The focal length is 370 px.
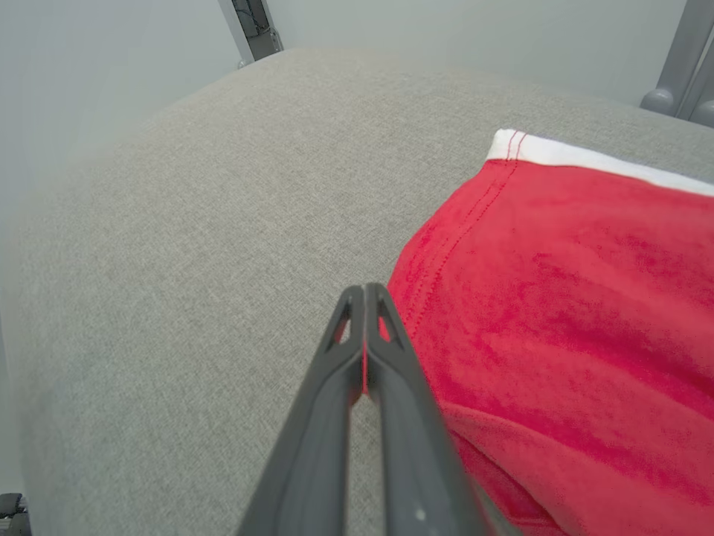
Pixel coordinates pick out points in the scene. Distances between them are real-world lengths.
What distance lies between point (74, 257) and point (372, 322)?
1.071 ft

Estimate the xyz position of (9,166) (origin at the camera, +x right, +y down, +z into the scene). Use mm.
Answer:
(-726, -212, 728)

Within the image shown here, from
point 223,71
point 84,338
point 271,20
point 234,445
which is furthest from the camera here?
point 271,20

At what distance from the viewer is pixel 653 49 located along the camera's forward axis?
1.579ft

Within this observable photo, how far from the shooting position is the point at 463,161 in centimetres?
25.4

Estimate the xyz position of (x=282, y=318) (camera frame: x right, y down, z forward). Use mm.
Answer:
(-41, 28, 203)

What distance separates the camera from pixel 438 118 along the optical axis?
0.298m

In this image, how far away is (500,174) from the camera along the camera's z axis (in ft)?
0.587

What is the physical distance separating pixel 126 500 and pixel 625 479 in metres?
0.204

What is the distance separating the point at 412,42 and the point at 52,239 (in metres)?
0.738

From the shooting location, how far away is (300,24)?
3.245ft

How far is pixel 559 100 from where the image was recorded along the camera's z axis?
0.960 feet

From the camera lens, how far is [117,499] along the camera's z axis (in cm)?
17.2

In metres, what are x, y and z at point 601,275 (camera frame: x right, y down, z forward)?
(0.081, 0.003, 0.122)

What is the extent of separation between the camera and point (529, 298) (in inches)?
5.14

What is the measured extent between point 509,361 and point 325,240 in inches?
5.43

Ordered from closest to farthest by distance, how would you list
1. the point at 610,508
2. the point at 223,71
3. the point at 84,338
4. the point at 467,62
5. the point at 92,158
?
the point at 610,508 < the point at 84,338 < the point at 92,158 < the point at 467,62 < the point at 223,71

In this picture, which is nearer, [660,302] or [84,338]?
[660,302]

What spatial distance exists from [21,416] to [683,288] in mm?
352

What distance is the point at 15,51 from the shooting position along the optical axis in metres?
0.642

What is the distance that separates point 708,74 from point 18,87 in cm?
113.4

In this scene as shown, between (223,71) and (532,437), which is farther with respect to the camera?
(223,71)

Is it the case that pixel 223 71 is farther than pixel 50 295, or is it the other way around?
pixel 223 71
